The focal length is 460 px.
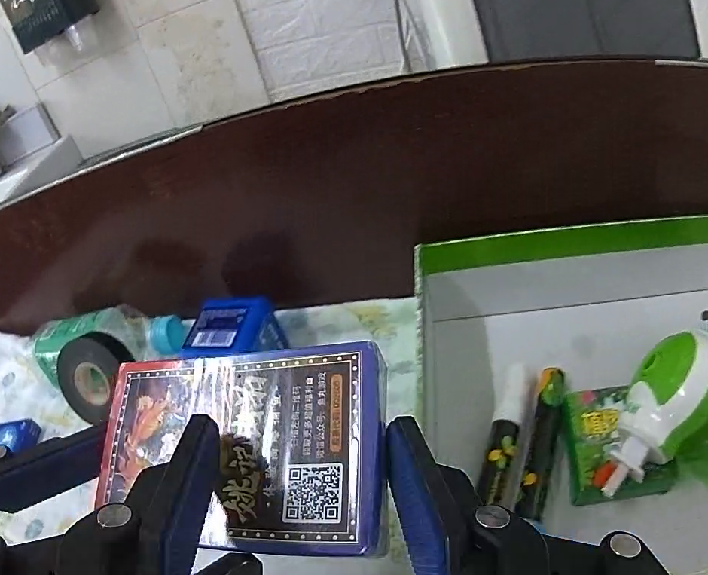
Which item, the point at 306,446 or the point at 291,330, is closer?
the point at 306,446

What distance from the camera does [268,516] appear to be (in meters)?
0.10

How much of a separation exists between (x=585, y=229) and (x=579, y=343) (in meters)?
0.07

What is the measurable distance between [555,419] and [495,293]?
3.86 inches

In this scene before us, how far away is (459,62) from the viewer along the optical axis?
253 millimetres

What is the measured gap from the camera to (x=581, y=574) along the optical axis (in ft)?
0.22

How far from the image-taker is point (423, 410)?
0.670 ft

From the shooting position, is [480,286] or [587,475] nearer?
[587,475]

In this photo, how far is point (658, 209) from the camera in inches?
9.99

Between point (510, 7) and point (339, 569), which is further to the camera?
point (510, 7)

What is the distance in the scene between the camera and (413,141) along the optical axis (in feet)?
0.82

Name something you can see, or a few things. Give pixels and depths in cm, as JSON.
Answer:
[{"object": "brown table", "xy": [305, 179], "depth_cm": 27.3}]

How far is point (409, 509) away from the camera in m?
0.09

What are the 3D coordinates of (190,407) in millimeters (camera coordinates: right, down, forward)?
(-48, 35, 127)

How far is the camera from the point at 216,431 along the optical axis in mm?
112

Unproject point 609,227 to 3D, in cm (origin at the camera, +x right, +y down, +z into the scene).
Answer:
(16.0, -3.8, 25.7)

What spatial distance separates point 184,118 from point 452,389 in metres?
0.74

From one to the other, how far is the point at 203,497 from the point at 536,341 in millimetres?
249
